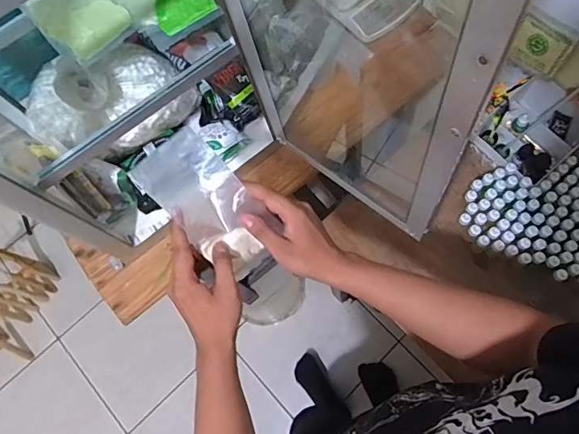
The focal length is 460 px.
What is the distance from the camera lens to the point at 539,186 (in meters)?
0.771

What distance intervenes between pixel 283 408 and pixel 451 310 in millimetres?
1096

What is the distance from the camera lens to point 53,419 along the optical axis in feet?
5.006

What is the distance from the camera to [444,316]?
1.631 feet

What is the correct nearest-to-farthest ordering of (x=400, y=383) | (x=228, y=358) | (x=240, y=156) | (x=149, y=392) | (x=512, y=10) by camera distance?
(x=512, y=10) < (x=228, y=358) < (x=240, y=156) < (x=400, y=383) < (x=149, y=392)

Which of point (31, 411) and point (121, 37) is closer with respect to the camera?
point (121, 37)

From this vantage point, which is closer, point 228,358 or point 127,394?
point 228,358

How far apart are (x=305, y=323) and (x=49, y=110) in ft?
3.361

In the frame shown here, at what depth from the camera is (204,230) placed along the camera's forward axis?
0.534m

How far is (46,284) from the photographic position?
1625 mm

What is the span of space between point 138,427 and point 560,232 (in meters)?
1.336

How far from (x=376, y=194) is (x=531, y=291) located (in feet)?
1.045

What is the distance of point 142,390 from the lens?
1541 millimetres

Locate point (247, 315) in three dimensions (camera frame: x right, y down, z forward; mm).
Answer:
(-132, 319, 1532)

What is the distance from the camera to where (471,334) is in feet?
1.595

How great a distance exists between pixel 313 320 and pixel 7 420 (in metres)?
0.992

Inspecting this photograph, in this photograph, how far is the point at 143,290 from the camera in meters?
0.765

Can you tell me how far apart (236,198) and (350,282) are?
0.540 ft

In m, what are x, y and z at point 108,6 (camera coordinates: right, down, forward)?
(-0.238, -0.280, 0.619)

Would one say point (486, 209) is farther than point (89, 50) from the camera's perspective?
Yes

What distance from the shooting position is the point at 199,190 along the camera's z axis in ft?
1.776

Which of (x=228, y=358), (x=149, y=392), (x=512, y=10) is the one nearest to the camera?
(x=512, y=10)

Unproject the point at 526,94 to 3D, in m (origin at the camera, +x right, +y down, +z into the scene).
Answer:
(0.441, -0.229, 0.812)
